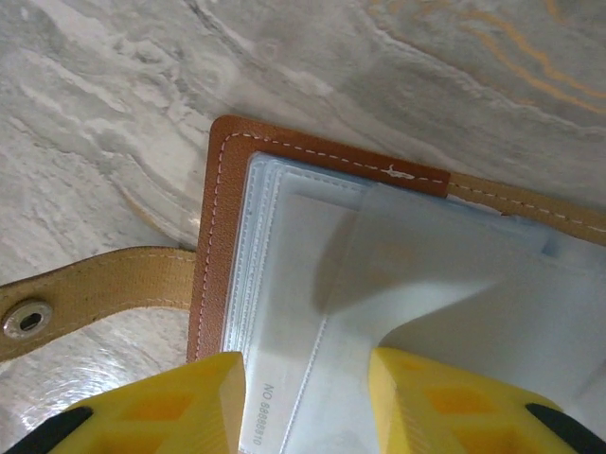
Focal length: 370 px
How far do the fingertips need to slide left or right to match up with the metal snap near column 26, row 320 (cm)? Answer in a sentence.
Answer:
In the left-right direction, the metal snap near column 26, row 320 is displaced from the claw by 6.6 centimetres to the left.
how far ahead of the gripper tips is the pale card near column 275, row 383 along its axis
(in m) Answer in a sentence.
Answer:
The forward distance from the fingertips along the gripper's axis to the pale card near column 275, row 383 is 0.010 metres.
